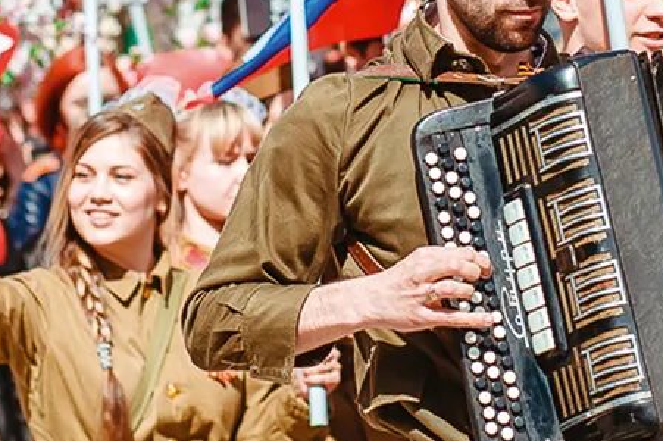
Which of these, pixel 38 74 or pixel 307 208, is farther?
pixel 38 74

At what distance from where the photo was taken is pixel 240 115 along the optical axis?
6924mm

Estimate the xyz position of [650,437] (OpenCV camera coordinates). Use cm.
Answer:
(52, 35, 378)

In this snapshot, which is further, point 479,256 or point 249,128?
point 249,128

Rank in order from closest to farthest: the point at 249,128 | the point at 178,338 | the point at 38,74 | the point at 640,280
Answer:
1. the point at 640,280
2. the point at 178,338
3. the point at 249,128
4. the point at 38,74

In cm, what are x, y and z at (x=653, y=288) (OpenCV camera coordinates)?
(53, 11, 377)

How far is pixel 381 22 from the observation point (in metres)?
6.86

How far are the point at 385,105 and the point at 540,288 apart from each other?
60 cm

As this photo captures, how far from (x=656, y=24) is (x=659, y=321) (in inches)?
79.6

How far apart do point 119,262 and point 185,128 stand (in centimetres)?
116

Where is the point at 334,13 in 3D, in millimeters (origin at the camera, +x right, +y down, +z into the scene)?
(9, -615, 6840)

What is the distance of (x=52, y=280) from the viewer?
5647 millimetres

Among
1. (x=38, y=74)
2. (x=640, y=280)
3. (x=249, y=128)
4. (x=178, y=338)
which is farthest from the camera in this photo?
(x=38, y=74)

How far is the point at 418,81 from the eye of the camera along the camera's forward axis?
169 inches

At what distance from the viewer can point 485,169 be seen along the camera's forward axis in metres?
3.86

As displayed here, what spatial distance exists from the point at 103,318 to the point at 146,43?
24.8 ft

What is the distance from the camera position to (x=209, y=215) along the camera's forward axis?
6.85 m

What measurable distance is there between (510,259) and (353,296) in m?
0.30

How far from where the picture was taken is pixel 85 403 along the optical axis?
215 inches

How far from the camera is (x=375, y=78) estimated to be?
431 cm

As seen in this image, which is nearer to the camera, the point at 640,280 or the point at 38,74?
the point at 640,280

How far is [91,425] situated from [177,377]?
24cm

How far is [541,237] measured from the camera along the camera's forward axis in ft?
12.5
